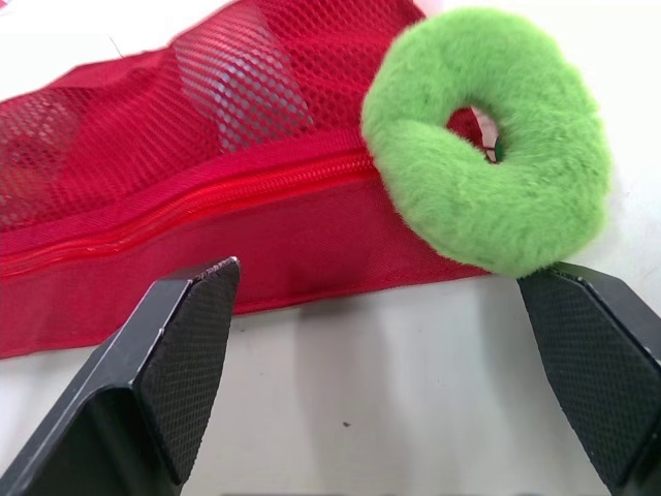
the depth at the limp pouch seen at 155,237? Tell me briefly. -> 11.8 cm from the camera.
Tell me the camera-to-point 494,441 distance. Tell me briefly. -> Approximately 9.0 cm.
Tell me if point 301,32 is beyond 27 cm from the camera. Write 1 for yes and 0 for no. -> 0
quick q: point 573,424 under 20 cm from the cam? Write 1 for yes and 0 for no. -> 1
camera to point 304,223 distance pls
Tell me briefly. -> 10.7 cm or so.
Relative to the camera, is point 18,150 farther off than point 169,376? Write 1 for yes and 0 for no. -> 1
